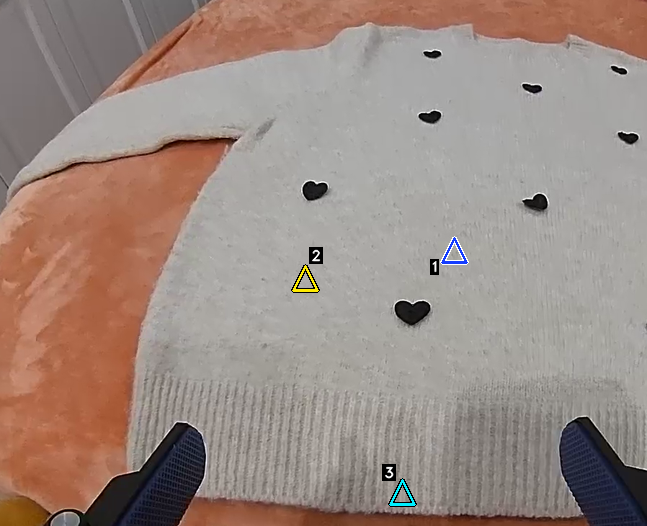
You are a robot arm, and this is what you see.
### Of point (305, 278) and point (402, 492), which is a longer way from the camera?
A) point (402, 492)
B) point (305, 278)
B)

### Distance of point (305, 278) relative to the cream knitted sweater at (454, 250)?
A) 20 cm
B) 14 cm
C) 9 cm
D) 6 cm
C)

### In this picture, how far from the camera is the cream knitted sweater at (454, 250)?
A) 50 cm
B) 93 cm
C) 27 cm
C)

